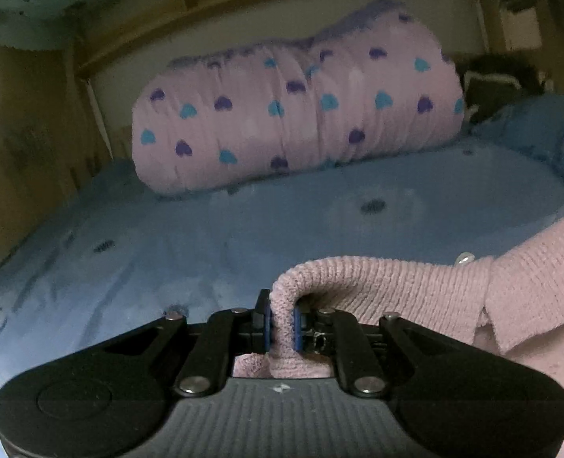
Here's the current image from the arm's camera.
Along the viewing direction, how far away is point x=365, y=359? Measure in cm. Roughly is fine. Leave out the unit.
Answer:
7
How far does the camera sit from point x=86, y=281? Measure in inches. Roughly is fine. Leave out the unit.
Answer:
19
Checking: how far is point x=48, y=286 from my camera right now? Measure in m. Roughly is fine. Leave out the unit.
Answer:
0.48
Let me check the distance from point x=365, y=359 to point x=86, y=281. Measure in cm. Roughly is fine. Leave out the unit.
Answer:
57
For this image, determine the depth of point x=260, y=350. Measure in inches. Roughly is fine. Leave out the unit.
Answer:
4
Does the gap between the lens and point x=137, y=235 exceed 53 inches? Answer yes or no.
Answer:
No.
